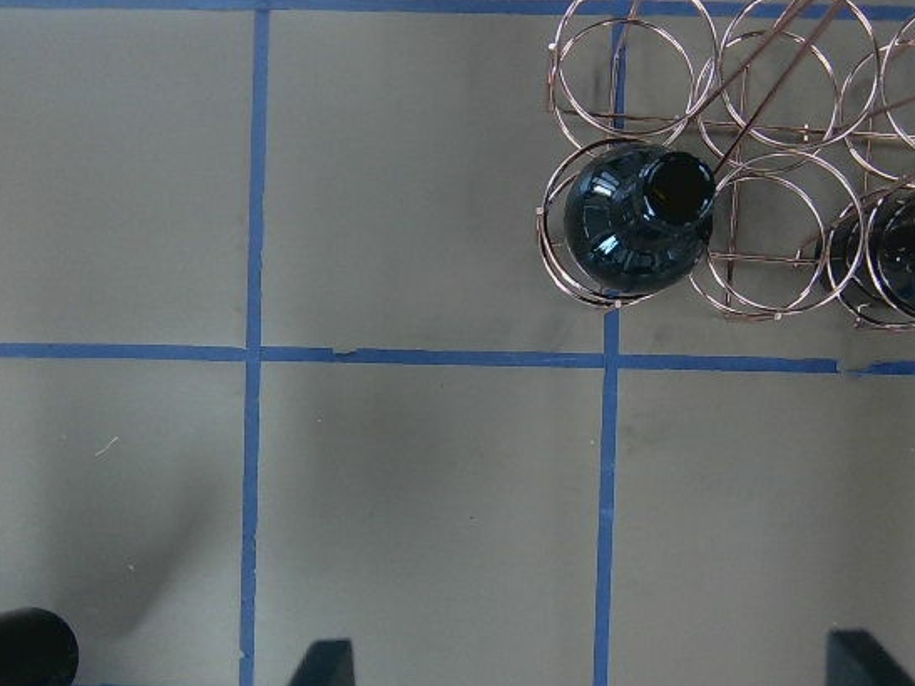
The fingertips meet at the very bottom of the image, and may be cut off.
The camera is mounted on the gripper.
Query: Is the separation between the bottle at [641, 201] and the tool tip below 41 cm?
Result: yes
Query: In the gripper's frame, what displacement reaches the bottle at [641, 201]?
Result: 2.8 cm right; 10.7 cm up; 12.5 cm forward
